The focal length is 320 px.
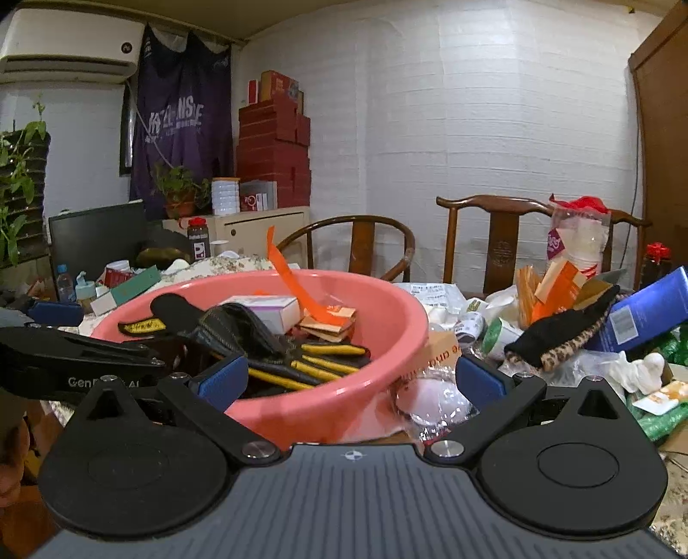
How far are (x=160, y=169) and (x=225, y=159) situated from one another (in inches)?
22.33

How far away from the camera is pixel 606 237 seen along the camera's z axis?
0.477m

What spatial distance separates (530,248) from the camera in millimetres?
1350

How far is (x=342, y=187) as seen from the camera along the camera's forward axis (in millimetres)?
1739

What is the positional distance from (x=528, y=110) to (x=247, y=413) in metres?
1.571

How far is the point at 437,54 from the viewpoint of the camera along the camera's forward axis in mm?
1286

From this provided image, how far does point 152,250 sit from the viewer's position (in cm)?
106.8

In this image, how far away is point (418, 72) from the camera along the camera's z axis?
1366 mm

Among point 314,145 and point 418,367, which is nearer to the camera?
point 418,367

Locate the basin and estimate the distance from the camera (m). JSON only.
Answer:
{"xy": [378, 340], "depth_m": 0.390}

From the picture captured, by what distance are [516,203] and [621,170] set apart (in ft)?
2.464

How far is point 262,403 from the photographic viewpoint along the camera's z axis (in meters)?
0.181

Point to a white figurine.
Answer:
(636, 370)

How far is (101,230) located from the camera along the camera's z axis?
1.007 meters

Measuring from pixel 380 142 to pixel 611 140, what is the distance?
1.198 metres

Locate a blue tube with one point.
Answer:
[644,310]

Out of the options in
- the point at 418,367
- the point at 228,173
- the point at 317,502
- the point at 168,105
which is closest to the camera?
the point at 317,502

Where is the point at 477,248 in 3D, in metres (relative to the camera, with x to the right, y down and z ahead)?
(0.575, -0.136, 1.457)

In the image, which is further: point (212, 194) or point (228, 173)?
point (228, 173)

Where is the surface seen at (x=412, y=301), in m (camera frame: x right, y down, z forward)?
(0.063, 0.028, 0.357)
